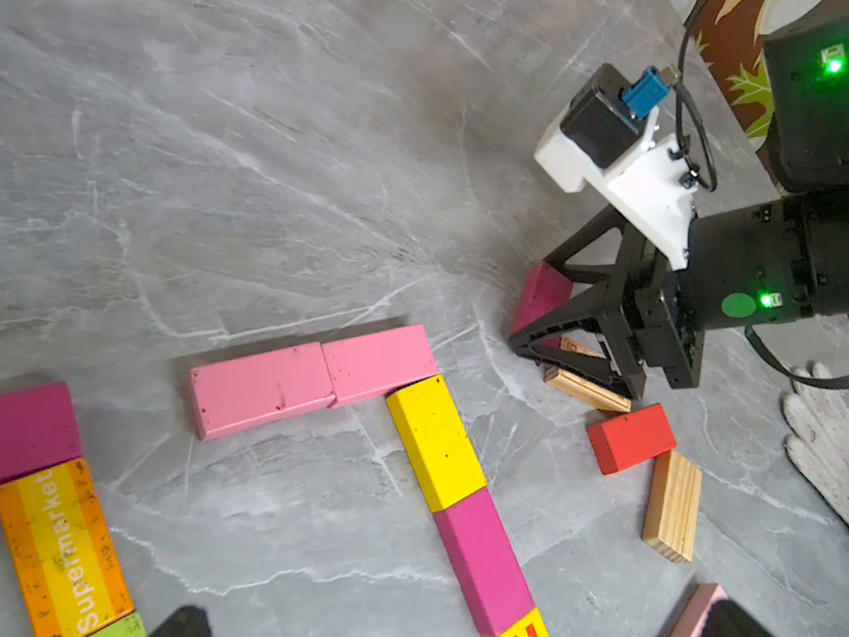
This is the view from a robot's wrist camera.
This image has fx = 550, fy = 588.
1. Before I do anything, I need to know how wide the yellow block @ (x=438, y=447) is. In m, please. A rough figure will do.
0.03 meters
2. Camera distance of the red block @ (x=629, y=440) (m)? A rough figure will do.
0.35 meters
